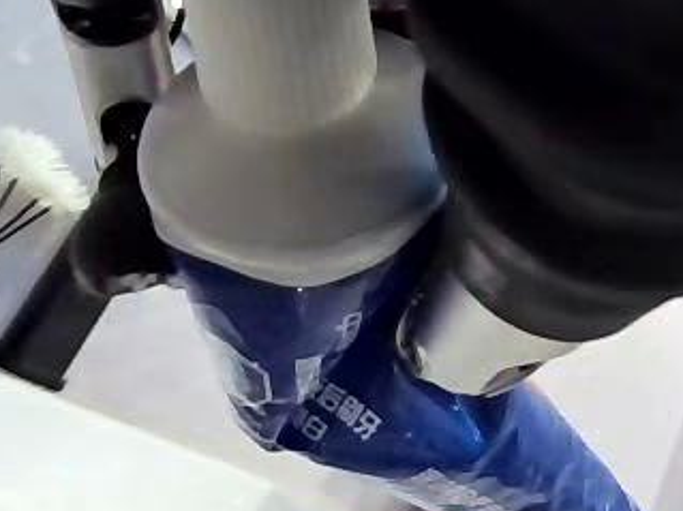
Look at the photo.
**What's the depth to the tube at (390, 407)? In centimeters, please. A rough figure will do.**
11 centimetres

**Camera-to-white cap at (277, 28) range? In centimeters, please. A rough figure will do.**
7 centimetres

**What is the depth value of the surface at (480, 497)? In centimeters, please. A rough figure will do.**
13 centimetres

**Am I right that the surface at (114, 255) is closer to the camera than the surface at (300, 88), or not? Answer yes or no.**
No

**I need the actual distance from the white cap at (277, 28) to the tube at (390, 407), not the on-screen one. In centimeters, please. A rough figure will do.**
7 centimetres

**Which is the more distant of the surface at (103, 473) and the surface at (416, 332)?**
The surface at (103, 473)

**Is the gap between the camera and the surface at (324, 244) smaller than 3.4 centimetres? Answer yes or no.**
No

